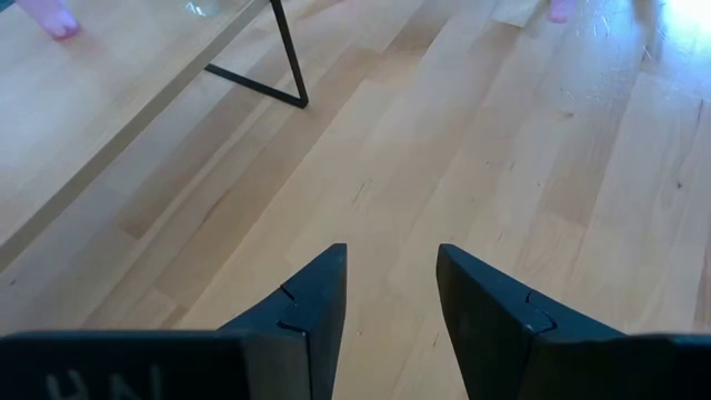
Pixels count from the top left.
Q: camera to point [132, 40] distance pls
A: From the lens, point [132, 40] is about 277 mm away.
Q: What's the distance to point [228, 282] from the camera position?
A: The camera is separated from point [228, 282] by 332 mm.
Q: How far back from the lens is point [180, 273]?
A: In camera coordinates, point [180, 273] has a depth of 339 mm.
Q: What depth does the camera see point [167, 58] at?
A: Point [167, 58] appears at a camera distance of 264 mm.
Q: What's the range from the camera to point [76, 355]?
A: The distance between the camera and point [76, 355] comes out to 35 mm.
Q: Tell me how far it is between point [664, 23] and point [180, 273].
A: The vector from point [664, 23] to point [180, 273] has a length of 639 mm.
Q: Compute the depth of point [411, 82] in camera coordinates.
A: From the viewpoint of this photo, point [411, 82] is 433 mm away.
